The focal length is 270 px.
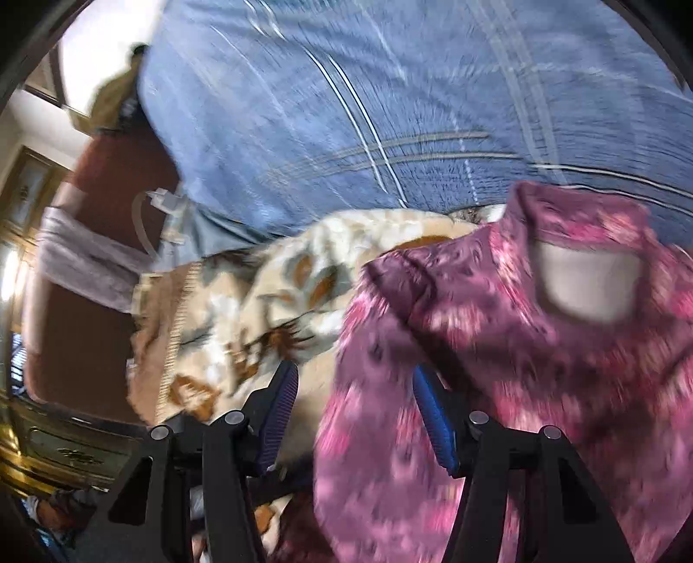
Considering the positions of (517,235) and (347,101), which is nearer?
(517,235)

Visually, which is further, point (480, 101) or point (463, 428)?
point (480, 101)

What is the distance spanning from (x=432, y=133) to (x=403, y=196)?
0.068 metres

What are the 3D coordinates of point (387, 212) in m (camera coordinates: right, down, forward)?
(0.032, -0.075, 0.230)

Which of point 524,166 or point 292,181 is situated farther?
point 292,181

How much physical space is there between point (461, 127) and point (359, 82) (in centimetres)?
7.8

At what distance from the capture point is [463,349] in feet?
0.488

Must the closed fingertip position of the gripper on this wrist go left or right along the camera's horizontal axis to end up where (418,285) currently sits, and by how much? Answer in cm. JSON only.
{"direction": "right", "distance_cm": 4.2}

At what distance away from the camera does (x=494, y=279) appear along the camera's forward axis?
14.3cm

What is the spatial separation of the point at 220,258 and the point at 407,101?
0.344m

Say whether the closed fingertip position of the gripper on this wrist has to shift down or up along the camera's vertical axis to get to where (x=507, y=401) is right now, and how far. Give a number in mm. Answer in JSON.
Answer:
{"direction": "down", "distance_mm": 24}

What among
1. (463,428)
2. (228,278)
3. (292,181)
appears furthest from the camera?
(228,278)

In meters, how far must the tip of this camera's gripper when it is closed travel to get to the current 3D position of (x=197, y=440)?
0.082

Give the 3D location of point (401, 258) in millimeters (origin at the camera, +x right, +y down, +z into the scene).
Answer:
(35, -27, 185)

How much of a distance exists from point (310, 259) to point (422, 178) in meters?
0.148

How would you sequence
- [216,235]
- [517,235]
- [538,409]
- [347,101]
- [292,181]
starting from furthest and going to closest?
[216,235] → [292,181] → [347,101] → [517,235] → [538,409]

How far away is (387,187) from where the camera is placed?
21.3 centimetres

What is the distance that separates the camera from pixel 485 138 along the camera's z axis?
131 mm

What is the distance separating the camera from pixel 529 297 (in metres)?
0.126

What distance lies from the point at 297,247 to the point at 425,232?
0.521 ft

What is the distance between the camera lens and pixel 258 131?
228 millimetres

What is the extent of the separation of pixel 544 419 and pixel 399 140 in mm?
207

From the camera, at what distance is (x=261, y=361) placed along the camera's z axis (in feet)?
0.974

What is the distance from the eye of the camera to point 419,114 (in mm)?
144

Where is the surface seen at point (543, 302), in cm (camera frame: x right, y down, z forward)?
(12.5, 0.4, 14.0)

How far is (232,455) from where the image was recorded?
0.185ft

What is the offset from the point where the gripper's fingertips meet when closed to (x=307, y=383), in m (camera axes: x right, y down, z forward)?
(-0.045, 0.049, 0.121)
